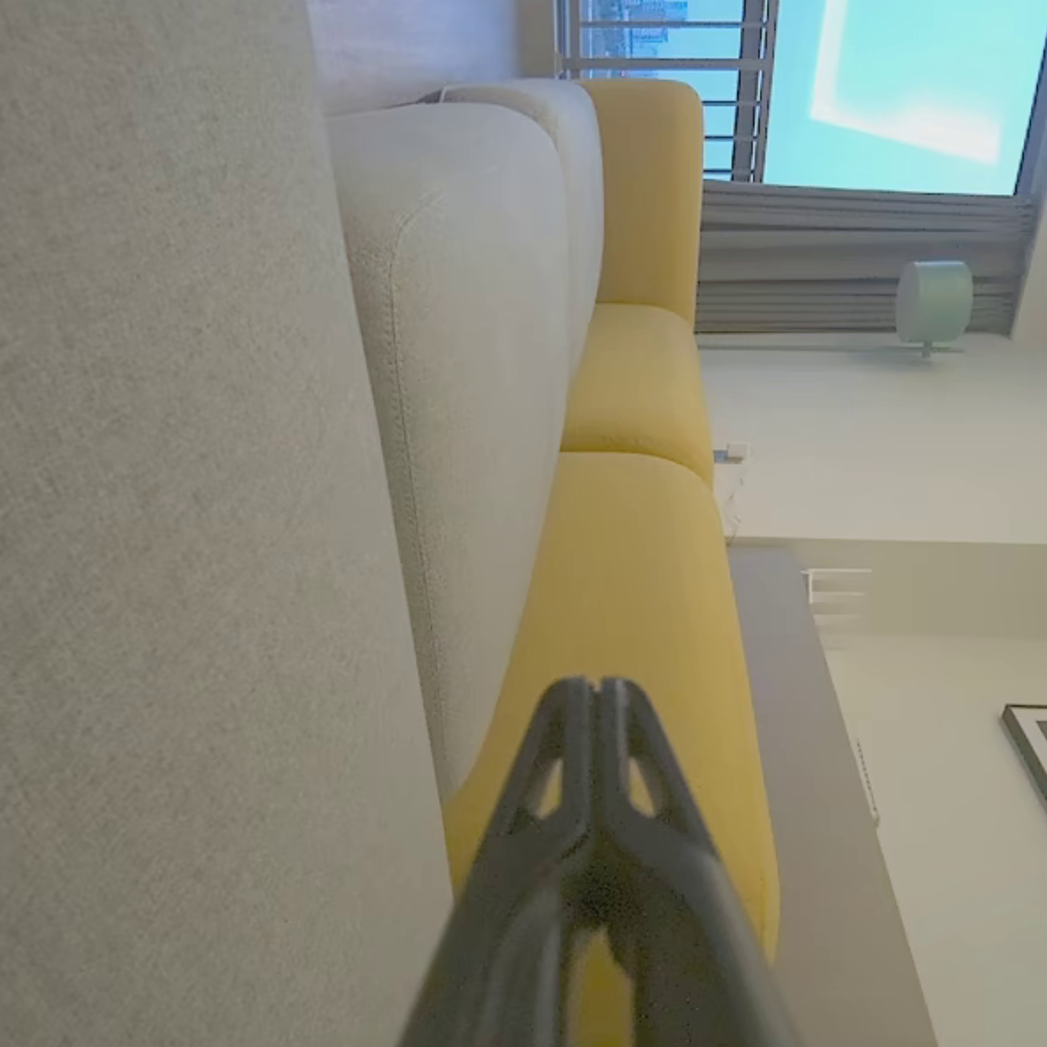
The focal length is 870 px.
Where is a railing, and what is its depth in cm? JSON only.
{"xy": [631, 36], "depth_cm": 329.9}
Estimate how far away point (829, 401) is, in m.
2.972
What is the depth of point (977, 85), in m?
3.334
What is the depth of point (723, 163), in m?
3.526
